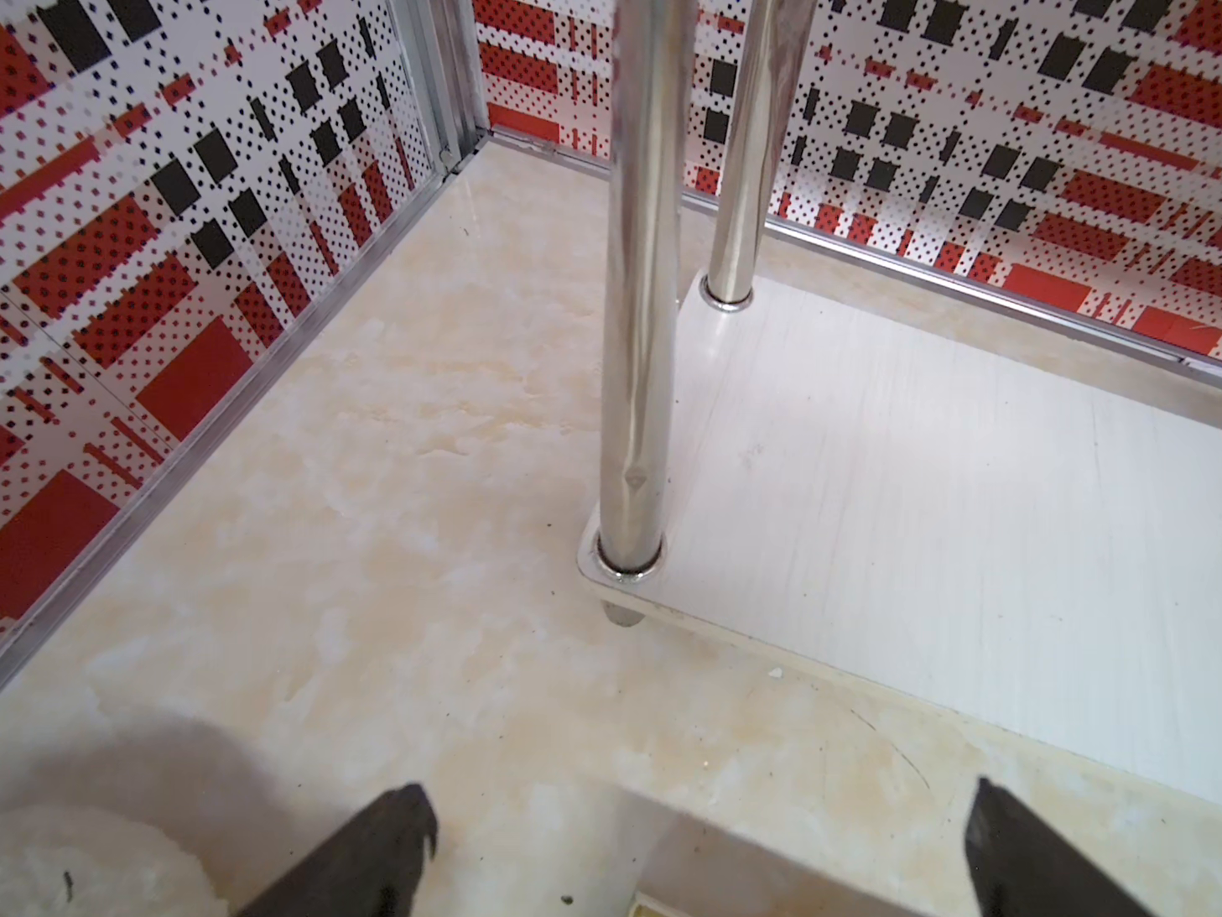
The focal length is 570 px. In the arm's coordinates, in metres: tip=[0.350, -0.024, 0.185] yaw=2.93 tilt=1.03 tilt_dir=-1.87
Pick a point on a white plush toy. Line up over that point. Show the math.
White plush toy: at (46, 907)
Where the gripper would land: (630, 848)
Gap right in the picture ≈ -0.171 m
Gap up in the picture ≈ -0.015 m
Picture right, in the arm's axes = (cos(yaw), sin(yaw)) = (cos(2.93), sin(2.93)) = (-0.978, 0.210)
Picture up, in the arm's axes = (-sin(yaw), cos(yaw)) = (-0.210, -0.978)
Move = gap right · picture right + gap up · picture up = -0.171 · (-0.978, 0.210) + (-0.015) · (-0.210, -0.978) = (0.170, -0.021) m
Target = tip + move = (0.350, -0.024) + (0.170, -0.021) = (0.520, -0.045) m
Length of the move = √(0.170² + (-0.021)²) = 0.171 m
Lined up before moving (within 0.02 m)? 0.171 ≥ 0.02, so no
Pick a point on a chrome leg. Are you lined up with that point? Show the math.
Chrome leg: at (722, 288)
Where the gripper would land: (630, 848)
Gap right in the picture ≈ 0.033 m
Gap up in the picture ≈ 0.246 m
Picture right, in the arm's axes = (cos(yaw), sin(yaw)) = (cos(2.93), sin(2.93)) = (-0.978, 0.210)
Picture up, in the arm's axes = (-sin(yaw), cos(yaw)) = (-0.210, -0.978)
Move = gap right · picture right + gap up · picture up = 0.033 · (-0.978, 0.210) + 0.246 · (-0.210, -0.978) = (-0.084, -0.234) m
Target = tip + move = (0.350, -0.024) + (-0.084, -0.234) = (0.266, -0.258) m
Length of the move = √((-0.084)² + (-0.234)²) = 0.249 m
Lined up (within 0.02 m)? 0.249 ≥ 0.02, so no
